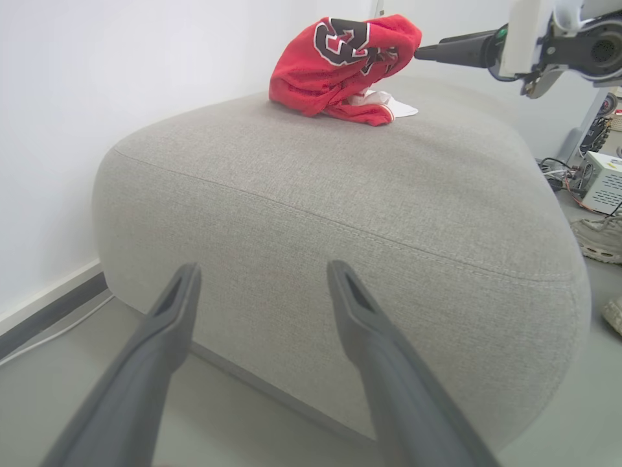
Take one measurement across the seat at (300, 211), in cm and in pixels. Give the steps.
Real size ≈ 48.8 cm
Endpoints: (135, 132), (581, 346)
Size in the image = sqrt((581 - 135)^2 + (346 - 132)^2) = 495 px
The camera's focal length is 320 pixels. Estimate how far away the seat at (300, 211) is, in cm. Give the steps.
Depth = focal length * real size / size in the image = 320 * 48.8 / 495 = 31.5 cm
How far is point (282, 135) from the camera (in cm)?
36.8
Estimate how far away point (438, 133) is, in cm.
39.9
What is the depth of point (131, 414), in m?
0.059
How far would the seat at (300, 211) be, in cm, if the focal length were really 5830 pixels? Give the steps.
Depth = focal length * real size / size in the image = 5830 * 48.8 / 495 = 574.8 cm
